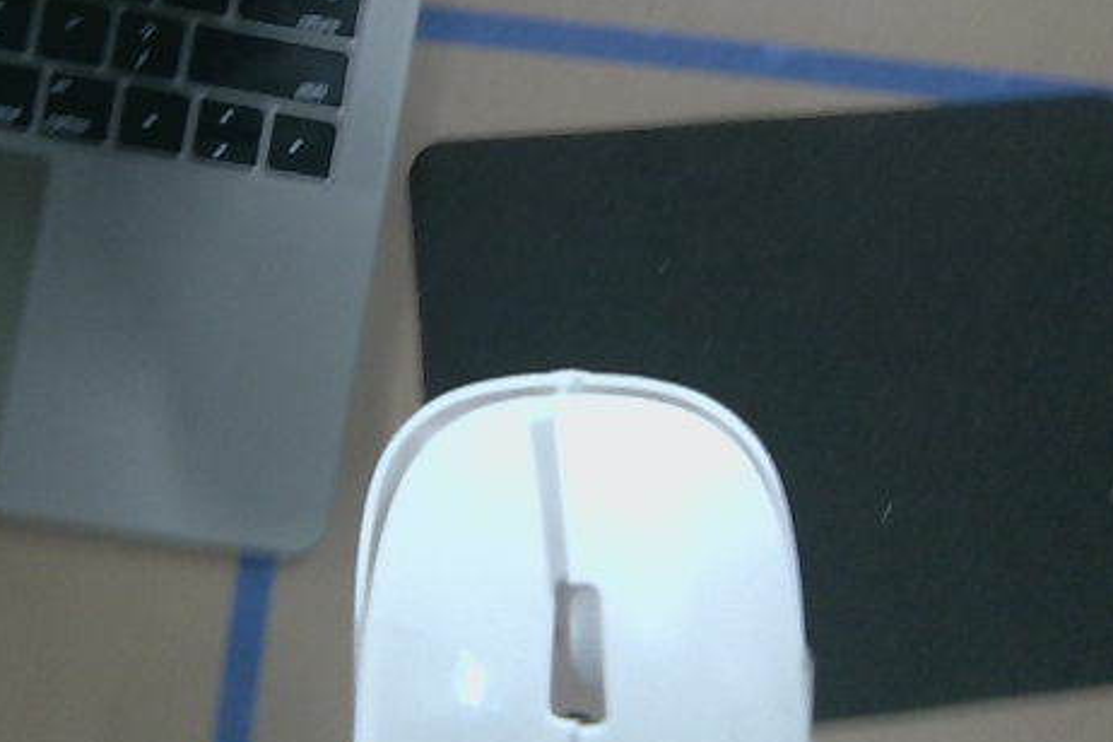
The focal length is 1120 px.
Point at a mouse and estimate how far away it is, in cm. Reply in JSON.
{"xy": [581, 646], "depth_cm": 15.7}
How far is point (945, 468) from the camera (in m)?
0.309
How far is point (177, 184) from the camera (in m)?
0.287
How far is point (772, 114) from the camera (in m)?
0.310
